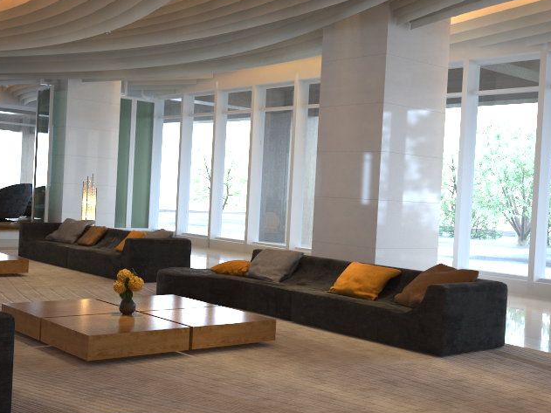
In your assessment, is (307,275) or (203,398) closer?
(203,398)

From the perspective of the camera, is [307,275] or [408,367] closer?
[408,367]

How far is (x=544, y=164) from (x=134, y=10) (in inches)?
241

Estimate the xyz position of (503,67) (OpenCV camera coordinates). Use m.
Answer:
(3.46, -2.11, 11.55)

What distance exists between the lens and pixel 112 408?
14.3 ft

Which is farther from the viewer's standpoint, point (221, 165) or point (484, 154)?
point (221, 165)

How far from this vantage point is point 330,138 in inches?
418

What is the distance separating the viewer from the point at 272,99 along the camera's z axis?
16.0 m

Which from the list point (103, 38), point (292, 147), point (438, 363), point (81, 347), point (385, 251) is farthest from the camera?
point (292, 147)

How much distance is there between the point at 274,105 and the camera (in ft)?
52.3

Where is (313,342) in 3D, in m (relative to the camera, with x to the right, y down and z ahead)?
(0.33, 1.15, 6.51)

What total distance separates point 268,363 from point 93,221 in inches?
310

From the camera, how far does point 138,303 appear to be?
6886mm

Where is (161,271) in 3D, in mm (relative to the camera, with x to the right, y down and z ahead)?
(-1268, 722, 8778)

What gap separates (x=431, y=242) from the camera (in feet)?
34.6

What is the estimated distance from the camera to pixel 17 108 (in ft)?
80.0

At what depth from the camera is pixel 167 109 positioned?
19.3m

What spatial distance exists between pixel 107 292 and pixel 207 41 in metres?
5.50

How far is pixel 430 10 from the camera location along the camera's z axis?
9090 mm

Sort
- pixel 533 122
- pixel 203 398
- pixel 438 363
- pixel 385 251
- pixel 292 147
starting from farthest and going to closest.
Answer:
pixel 292 147, pixel 533 122, pixel 385 251, pixel 438 363, pixel 203 398

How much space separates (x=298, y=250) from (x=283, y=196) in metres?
1.24

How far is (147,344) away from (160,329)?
5.5 inches

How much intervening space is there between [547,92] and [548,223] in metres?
1.89
